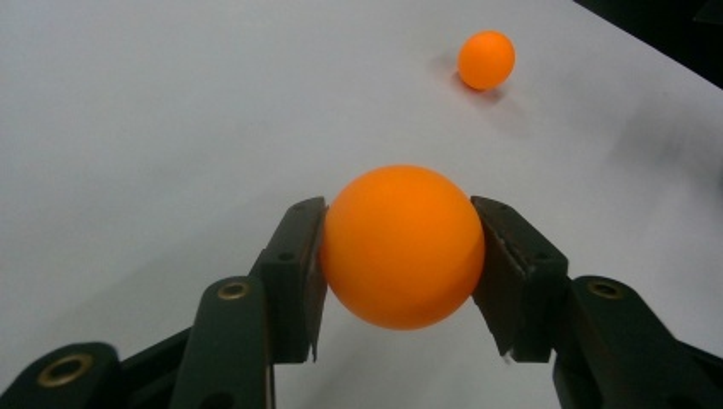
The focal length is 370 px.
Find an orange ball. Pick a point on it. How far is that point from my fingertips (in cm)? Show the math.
Where the fingertips would meet: at (393, 229), depth ≈ 11.4 cm
Orange ball: at (485, 60), depth ≈ 25.3 cm
Ahead = object depth - fingertip depth = 25.3 - 11.4 = 13.9 cm
Right of the fingertips ≈ 7.5 cm
Down from the fingertips ≈ -10.7 cm
Straight-line distance = √(ahead² + right² + down²) = √(13.9² + 7.5² + (-10.7)²) = 19.1 cm
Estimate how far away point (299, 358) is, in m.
0.077
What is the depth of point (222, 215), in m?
0.173
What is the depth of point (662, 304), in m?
0.207
